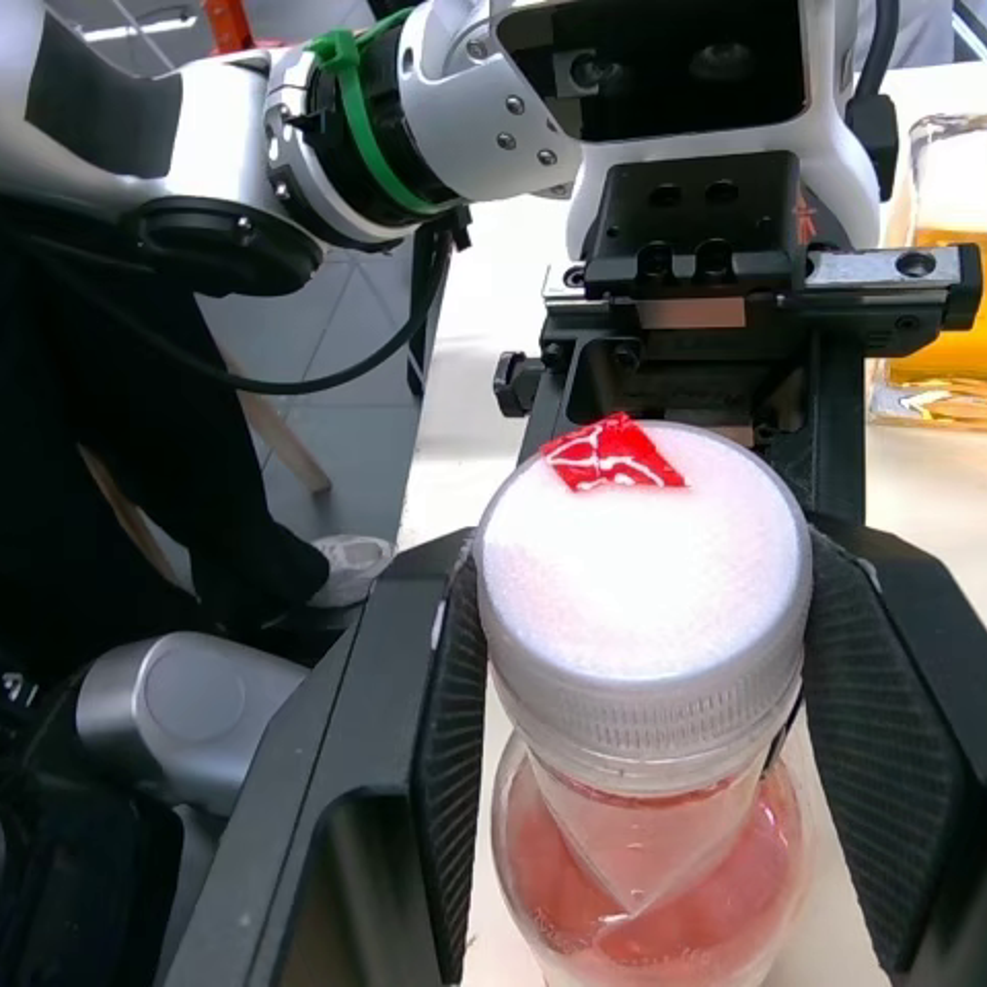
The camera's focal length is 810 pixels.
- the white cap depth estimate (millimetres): 81
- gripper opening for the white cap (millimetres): 34
